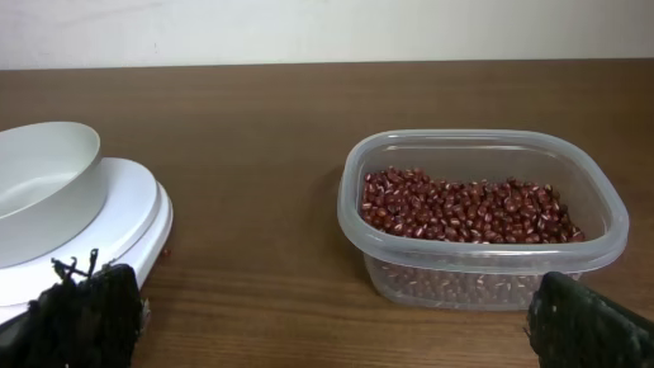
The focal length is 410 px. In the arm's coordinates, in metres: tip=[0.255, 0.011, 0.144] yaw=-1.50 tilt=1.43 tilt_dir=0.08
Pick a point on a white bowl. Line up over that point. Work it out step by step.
White bowl: at (22, 179)
Where the gripper would land: below the picture
Offset right in the picture ≈ -0.261 m
Offset up in the picture ≈ 0.193 m
Picture right, in the arm's axes = (cos(yaw), sin(yaw)) = (cos(-1.50), sin(-1.50)) = (0.071, -0.997)
Picture up, in the arm's axes = (-sin(yaw), cos(yaw)) = (0.997, 0.071)
Move = offset right · picture right + offset up · picture up = -0.261 · (0.071, -0.997) + 0.193 · (0.997, 0.071) = (0.174, 0.274) m
Goal = tip + move = (0.255, 0.011) + (0.174, 0.274) = (0.429, 0.285) m
Distance to move = √(0.174² + 0.274²) = 0.325 m
Lined up before the move (within 0.02 m)? 0.325 ≥ 0.02, so no
